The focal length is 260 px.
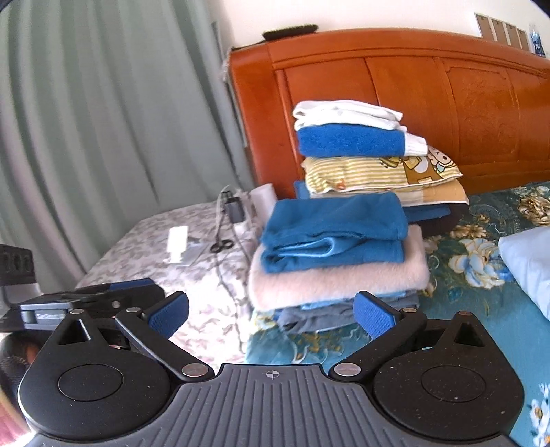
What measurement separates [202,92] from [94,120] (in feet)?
1.567

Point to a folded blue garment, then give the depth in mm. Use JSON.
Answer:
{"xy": [333, 234], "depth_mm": 420}

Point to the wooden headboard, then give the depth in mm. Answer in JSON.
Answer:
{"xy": [447, 86], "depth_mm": 618}

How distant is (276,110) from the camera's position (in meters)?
0.766

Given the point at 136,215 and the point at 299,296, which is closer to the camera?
the point at 299,296

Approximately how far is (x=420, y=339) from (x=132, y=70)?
1170 mm

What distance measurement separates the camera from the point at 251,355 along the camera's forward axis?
1.505ft

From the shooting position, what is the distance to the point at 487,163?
70.0 centimetres

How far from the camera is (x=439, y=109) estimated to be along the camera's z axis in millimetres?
657

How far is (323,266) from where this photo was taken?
439mm

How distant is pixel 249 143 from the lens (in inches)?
34.00

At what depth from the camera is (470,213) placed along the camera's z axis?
2.172ft

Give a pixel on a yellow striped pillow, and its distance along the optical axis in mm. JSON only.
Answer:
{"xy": [378, 172], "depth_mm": 558}

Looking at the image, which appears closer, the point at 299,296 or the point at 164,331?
the point at 164,331

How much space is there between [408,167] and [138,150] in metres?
1.023

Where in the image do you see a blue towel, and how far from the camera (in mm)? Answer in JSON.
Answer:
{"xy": [351, 141], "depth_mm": 549}

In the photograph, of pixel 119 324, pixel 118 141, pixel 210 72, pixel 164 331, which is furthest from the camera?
pixel 118 141

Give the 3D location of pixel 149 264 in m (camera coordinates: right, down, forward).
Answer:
(-0.362, 0.085, 0.692)

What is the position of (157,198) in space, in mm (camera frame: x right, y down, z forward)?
(-526, -172, 1085)

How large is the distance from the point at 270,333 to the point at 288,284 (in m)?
0.118

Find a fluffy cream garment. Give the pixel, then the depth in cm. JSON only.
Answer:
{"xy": [337, 279], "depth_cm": 43.1}

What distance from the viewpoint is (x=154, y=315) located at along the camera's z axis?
0.297ft
